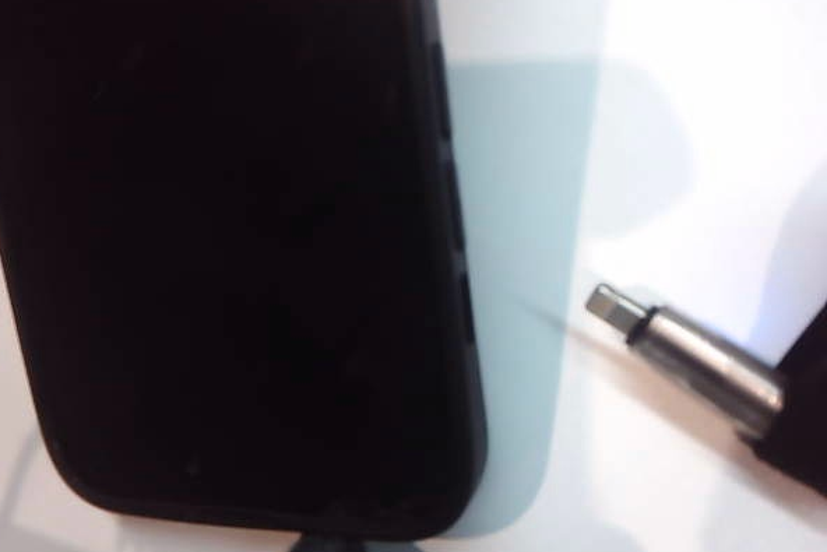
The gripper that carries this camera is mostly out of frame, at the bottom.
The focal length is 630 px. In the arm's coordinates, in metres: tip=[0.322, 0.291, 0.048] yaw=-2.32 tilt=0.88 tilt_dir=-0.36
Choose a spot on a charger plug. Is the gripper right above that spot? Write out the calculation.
Charger plug: at (682, 352)
Going straight down, the gripper lands at: (334, 526)
Error right in the picture: about 0.050 m
Error up in the picture: about 0.025 m
Picture right, in the arm's axes = (cos(yaw), sin(yaw)) = (cos(-2.32), sin(-2.32)) = (-0.681, -0.732)
Picture up, in the arm's axes = (-sin(yaw), cos(yaw)) = (0.732, -0.681)
Move = error right * picture right + error up * picture up = 0.050 * (-0.681, -0.732) + 0.025 * (0.732, -0.681) = (-0.016, -0.054) m
Goal = tip + move = (0.322, 0.291) + (-0.016, -0.054) = (0.306, 0.237) m
Distance to move = sqrt((-0.016)^2 + (-0.054)^2) = 0.056 m
Lined up (within 0.02 m)? 0.056 >= 0.02, so no
